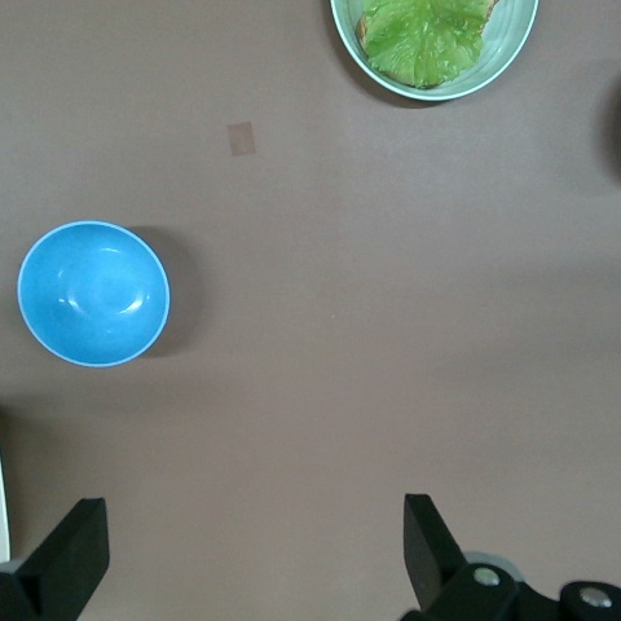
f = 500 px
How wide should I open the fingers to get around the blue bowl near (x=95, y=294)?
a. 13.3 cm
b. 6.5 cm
a
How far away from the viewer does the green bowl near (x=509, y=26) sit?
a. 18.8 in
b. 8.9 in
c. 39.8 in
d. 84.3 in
a
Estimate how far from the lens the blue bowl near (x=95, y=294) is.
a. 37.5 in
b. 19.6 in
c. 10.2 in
b
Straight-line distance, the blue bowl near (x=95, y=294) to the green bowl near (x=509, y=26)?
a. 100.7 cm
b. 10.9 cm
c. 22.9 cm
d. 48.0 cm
d
